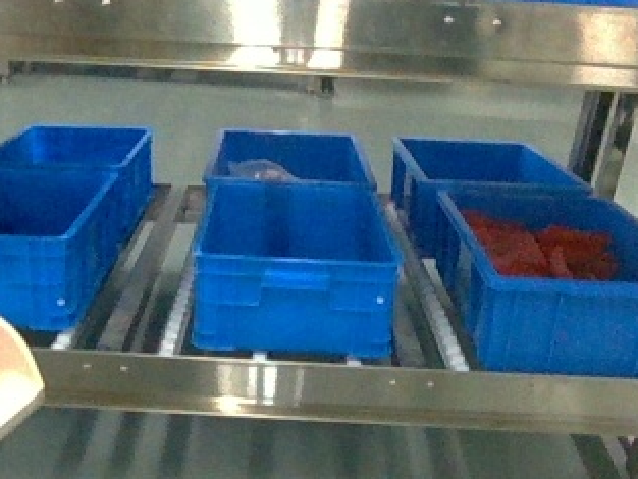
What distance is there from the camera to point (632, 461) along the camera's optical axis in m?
1.510

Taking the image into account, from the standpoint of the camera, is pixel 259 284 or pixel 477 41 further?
pixel 259 284

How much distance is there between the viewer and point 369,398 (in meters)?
1.283

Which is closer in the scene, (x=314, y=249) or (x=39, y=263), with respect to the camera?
(x=39, y=263)

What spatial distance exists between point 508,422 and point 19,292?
32.04 inches

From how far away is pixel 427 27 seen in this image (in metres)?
1.046

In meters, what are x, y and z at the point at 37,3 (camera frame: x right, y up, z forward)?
(-0.348, 0.293, 0.990)

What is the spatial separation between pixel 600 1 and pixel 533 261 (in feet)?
1.909

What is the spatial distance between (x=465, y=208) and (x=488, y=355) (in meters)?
0.457

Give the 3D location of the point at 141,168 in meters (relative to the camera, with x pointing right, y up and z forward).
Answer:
(-0.420, 0.168, 1.906)

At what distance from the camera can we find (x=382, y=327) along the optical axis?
51.07 inches

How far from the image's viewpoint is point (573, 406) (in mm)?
1301

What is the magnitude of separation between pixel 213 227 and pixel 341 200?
28.9cm

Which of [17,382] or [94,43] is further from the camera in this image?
[94,43]

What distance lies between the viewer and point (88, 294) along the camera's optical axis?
1.426 m

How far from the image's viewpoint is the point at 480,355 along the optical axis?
132.2 cm

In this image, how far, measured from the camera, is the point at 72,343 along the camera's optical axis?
131.0 cm
